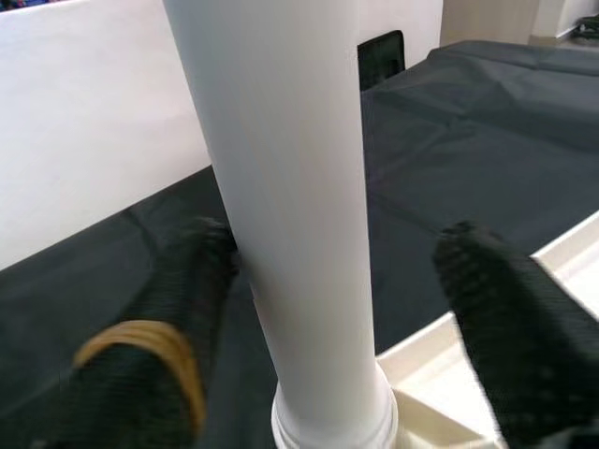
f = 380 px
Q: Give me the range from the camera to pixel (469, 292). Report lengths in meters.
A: It's roughly 0.082 meters from the lens.
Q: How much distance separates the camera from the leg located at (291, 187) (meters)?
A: Roughly 0.079 meters from the viewpoint.
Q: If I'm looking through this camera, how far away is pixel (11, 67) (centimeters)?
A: About 47.3 centimeters from the camera.
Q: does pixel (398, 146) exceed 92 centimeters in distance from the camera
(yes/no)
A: No
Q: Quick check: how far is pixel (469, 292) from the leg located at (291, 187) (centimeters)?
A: Somewhere around 4.4 centimeters.
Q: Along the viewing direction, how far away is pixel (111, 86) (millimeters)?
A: I'd say 554 millimeters.
